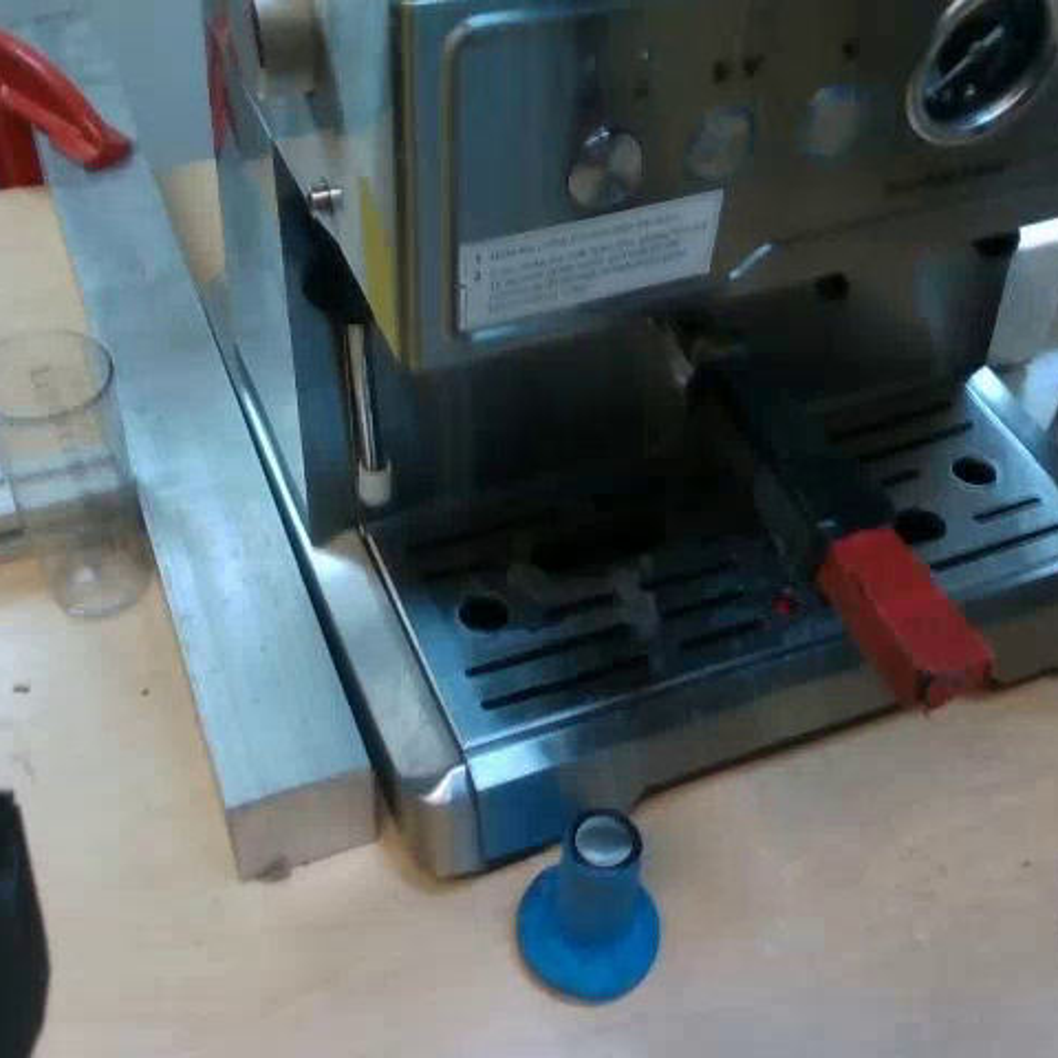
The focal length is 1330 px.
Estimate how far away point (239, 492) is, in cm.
54.7
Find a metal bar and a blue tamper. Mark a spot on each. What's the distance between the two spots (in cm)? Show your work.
Metal bar: at (199, 530), depth ≈ 53.2 cm
Blue tamper: at (589, 909), depth ≈ 43.5 cm
Difference across the image ≈ 19.6 cm
Depth difference = 53.2 − 43.5 = 9.7 cm
Total distance = √(difference across the image² + depth difference²) = √(19.6² + 9.7²) = 21.9 cm
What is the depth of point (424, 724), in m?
0.471
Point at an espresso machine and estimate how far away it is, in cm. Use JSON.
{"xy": [684, 199], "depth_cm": 32.7}
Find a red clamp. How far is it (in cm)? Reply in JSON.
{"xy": [34, 100], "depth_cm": 69.9}
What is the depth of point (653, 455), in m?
0.564
